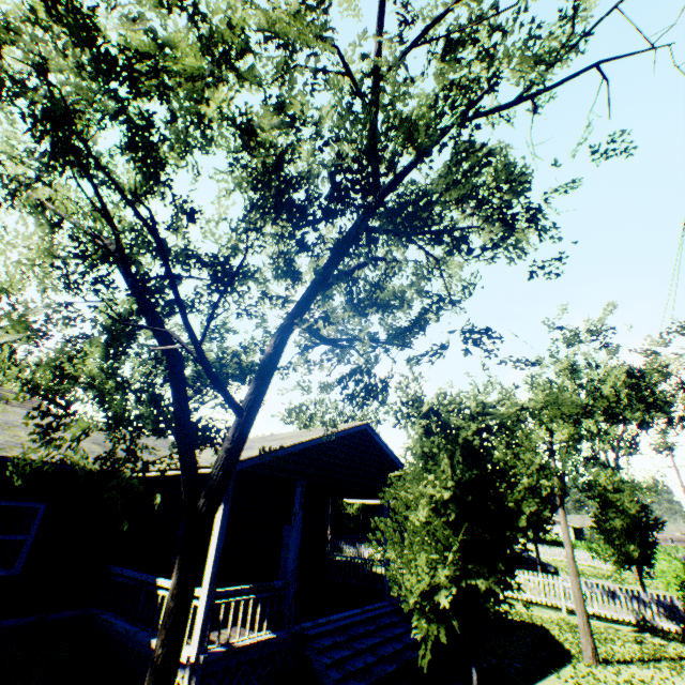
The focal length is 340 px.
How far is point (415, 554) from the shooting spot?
6.59m

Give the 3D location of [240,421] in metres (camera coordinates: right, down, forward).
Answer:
(-0.94, 0.72, 3.14)

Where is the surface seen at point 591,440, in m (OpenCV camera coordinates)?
(7.65, 3.01, 10.52)

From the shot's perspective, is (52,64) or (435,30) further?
(435,30)

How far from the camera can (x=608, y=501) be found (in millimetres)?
18109

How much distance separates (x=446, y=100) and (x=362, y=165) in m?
0.76

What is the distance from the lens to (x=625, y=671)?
32.6 ft

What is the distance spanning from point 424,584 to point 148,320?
6.31m

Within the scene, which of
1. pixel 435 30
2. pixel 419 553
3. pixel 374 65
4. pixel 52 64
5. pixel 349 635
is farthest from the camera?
pixel 349 635

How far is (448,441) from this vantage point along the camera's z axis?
22.4 feet

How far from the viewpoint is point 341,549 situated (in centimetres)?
2341

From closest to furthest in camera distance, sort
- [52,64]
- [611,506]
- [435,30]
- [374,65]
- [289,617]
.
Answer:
[52,64] → [374,65] → [435,30] → [289,617] → [611,506]

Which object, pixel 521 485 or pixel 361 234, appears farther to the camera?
pixel 521 485

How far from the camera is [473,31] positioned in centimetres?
252

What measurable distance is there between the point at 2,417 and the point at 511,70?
594 inches

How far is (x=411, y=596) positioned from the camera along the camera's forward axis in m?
6.51

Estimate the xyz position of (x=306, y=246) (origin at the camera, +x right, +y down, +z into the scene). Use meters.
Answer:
(-0.38, -1.01, 3.62)

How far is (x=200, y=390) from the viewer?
3988 mm

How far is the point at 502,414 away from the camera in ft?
47.2

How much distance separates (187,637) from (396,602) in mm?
7793

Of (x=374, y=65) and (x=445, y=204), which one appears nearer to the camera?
(x=374, y=65)

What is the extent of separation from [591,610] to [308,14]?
22.4 m

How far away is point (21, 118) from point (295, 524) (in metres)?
9.64
